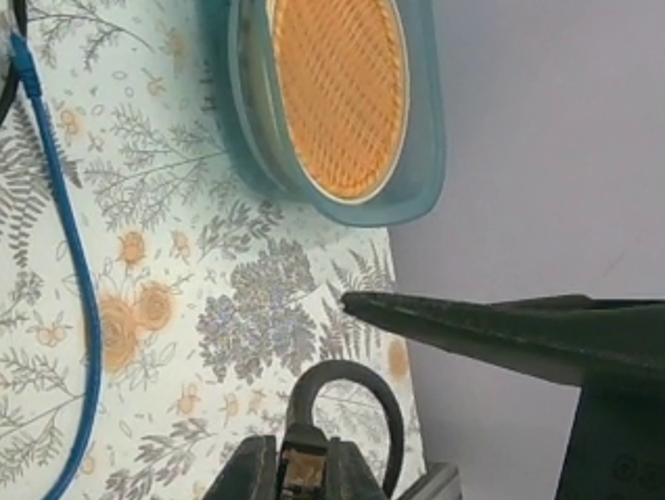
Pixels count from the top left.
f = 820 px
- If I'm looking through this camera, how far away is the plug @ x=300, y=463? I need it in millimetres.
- Around 144 millimetres.
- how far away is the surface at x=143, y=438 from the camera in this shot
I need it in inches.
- Roughly 19.2 inches.
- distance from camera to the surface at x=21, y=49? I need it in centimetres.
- 42.2 centimetres, roughly.
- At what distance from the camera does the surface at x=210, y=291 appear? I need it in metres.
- Looks like 0.559 metres.
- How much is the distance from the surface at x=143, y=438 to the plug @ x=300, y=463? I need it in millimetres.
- That's roughly 368 millimetres.
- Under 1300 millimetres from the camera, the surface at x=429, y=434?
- yes
